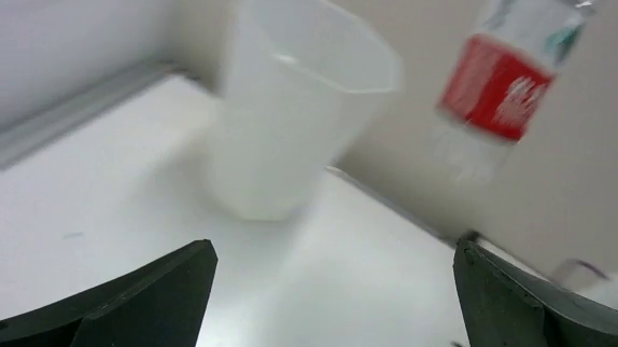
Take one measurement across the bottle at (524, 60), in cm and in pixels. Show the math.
Physical size ≈ 6.2 cm
Opposite edges: (472, 30), (554, 78)
Size in pixels = √((554 - 472)² + (78 - 30)²) = 95 px
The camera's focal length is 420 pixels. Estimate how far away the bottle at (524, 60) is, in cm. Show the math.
Depth = focal length · physical size / size in pixels = 420 · 6.2 / 95 = 27.4 cm
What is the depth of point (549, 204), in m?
0.802
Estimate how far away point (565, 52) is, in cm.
26.4
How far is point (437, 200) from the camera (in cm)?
87.8
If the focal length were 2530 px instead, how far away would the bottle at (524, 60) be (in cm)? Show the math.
Depth = focal length · physical size / size in pixels = 2530 · 6.2 / 95 = 165.1 cm
